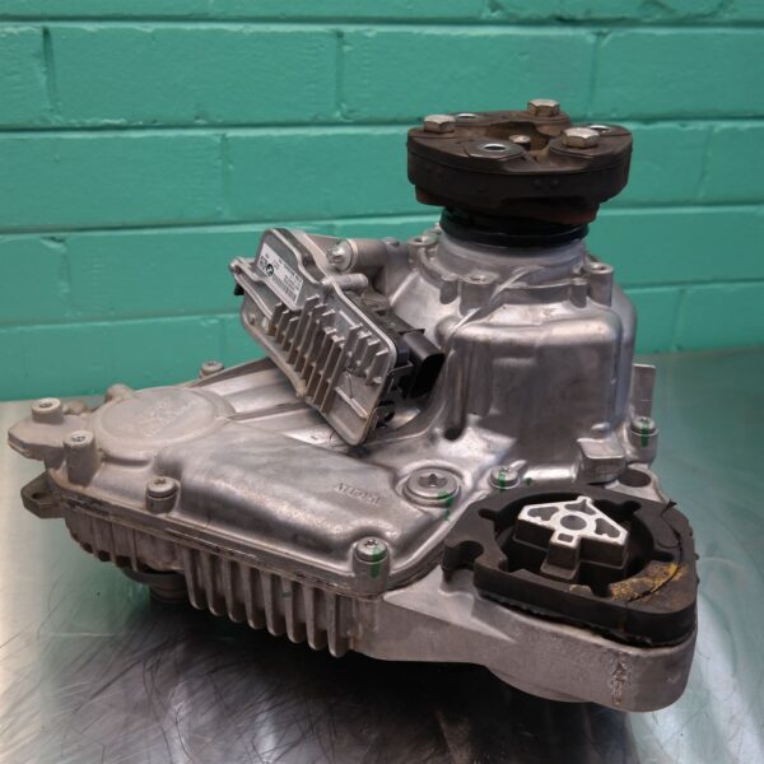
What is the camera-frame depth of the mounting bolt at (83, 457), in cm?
51.9
